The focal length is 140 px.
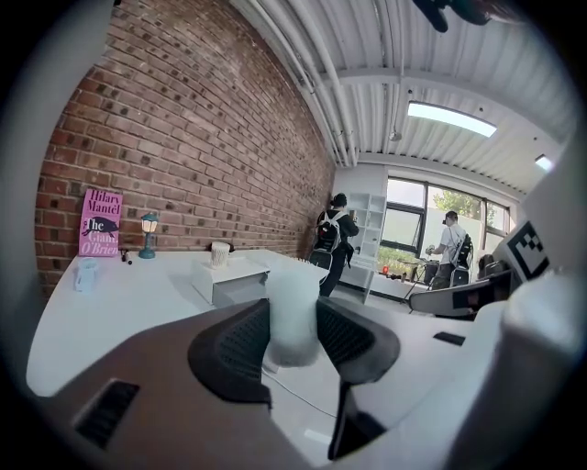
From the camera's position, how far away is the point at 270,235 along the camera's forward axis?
51.83 inches

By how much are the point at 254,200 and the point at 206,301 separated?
2.795ft

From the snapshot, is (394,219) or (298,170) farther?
(394,219)

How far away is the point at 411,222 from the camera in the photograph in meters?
2.573

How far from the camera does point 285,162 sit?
128.7 cm

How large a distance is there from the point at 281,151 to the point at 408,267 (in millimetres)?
3273

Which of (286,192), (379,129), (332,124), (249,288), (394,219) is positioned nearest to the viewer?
(249,288)

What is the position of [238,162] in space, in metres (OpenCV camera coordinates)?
(-0.362, -0.471, 0.826)

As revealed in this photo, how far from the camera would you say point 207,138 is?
1.991ft

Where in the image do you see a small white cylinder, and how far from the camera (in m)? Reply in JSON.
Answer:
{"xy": [294, 307], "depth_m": 0.089}

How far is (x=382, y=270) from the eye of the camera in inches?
107.06

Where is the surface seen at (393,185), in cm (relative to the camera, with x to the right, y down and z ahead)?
(237.6, -110.5, 273.7)

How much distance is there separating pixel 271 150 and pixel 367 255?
229.1cm

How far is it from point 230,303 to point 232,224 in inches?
28.12

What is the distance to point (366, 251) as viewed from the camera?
7.745 feet

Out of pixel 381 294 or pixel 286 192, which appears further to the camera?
pixel 381 294

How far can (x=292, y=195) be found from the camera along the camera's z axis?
1.528 metres

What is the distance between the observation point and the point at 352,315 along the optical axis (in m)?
0.066
